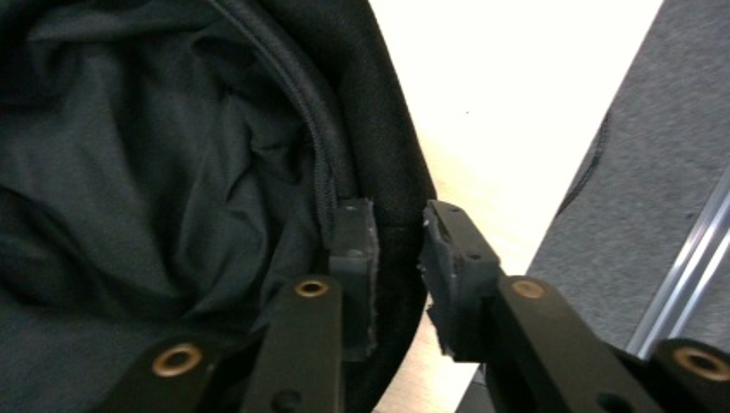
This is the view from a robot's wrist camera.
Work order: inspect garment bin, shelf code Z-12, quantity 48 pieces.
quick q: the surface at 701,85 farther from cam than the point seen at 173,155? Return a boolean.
True
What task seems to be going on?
The gripper seems to be grasping or handling a piece of cloth.
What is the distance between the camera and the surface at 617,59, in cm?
16.4
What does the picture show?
A dark two-fingered gripper is at the edge of a piece of black fabric lying on a pale surface, with a grey floor-like area to the right.
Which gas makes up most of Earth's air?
Nitrogen
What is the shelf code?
The shelf code is Z-12.
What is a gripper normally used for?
Grasping and moving objects
